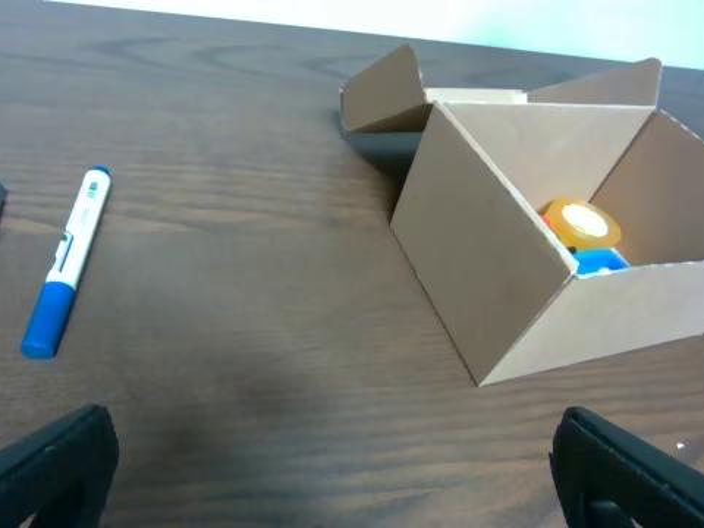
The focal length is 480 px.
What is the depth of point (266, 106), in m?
0.431
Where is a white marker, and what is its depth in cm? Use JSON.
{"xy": [57, 292], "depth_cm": 24.1}
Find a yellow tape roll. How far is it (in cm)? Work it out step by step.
Pixel: (583, 226)
Endpoints: (556, 199), (603, 247)
Size in pixels = √((603 - 556)² + (247 - 199)²) = 67 px
Physical size ≈ 5.3 cm
Distance from the camera = focal length · physical size / size in pixels = 480 · 5.3 / 67 = 38.0 cm
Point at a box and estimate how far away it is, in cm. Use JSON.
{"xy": [577, 138], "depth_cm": 34.3}
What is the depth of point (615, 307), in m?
0.236
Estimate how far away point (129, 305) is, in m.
0.260
